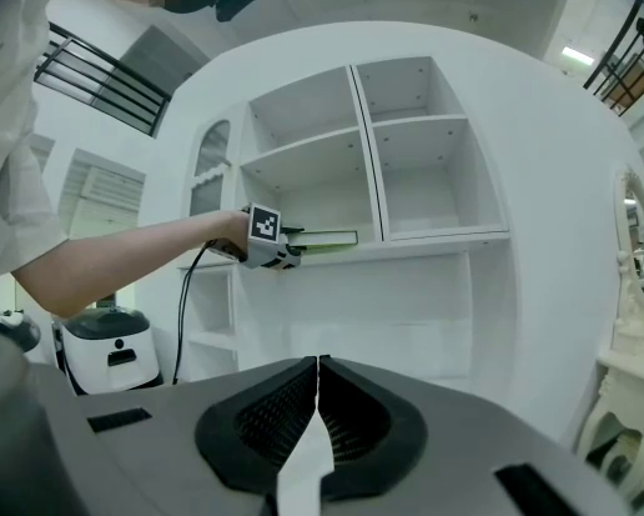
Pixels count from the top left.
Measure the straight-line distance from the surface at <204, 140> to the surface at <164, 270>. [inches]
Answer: Around 37.6 in.
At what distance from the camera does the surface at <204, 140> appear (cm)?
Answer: It's 63.4 cm away.
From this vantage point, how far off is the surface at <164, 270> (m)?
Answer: About 1.084 m.
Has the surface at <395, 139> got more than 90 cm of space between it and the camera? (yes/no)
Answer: No.
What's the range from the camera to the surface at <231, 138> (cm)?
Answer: I'd say 56.7 cm.
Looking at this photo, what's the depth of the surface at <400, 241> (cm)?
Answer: It's 37.8 cm away.
